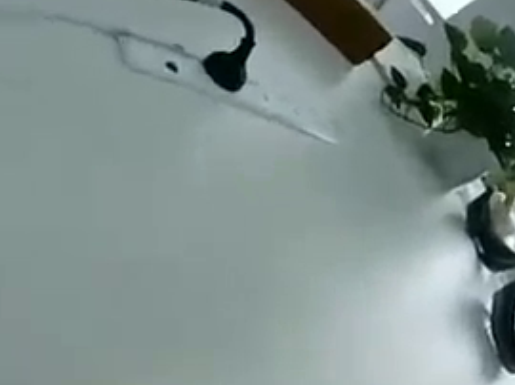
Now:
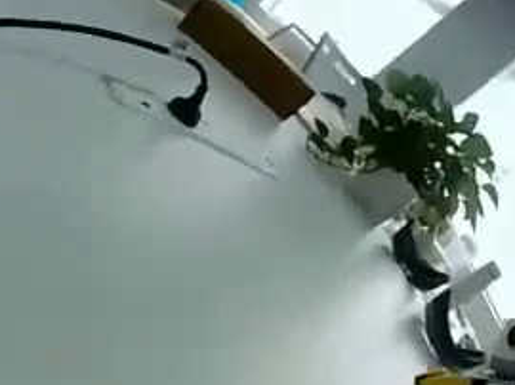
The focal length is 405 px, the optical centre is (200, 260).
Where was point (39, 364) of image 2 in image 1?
out of view
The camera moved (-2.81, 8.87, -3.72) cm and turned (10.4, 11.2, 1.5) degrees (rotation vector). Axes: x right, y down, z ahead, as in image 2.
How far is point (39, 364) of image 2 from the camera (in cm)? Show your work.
Same point in image 1: out of view, so can't triangulate
Depth by eye ≈ 12.0 cm
